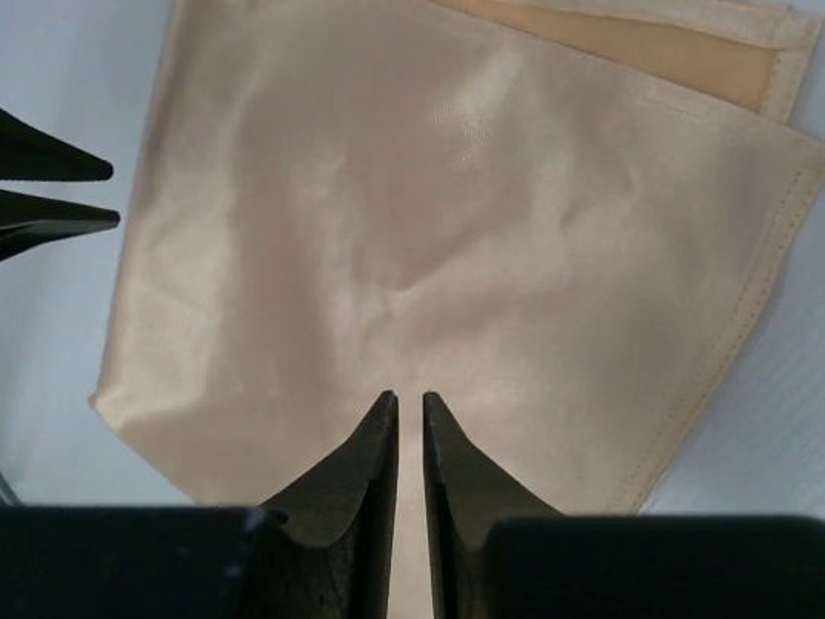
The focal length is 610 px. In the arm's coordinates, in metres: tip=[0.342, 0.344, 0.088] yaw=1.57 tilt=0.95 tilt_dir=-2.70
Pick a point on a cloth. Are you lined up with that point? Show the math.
Cloth: at (404, 193)
Where the gripper would land if lowered vertically: (513, 375)
Offset right in the picture ≈ -0.044 m
Offset up in the picture ≈ 0.066 m
Picture right, in the arm's axes = (cos(yaw), sin(yaw)) = (cos(1.57), sin(1.57)) = (0.001, 1.000)
Picture up, in the arm's axes = (-sin(yaw), cos(yaw)) = (-1.000, 0.001)
Move = offset right * picture right + offset up * picture up = -0.044 * (0.001, 1.000) + 0.066 * (-1.000, 0.001) = (-0.066, -0.044) m
Target = tip + move = (0.342, 0.344) + (-0.066, -0.044) = (0.276, 0.300) m
Length of the move = sqrt((-0.066)^2 + (-0.044)^2) = 0.079 m
Lined up (within 0.02 m)? 0.079 >= 0.02, so no
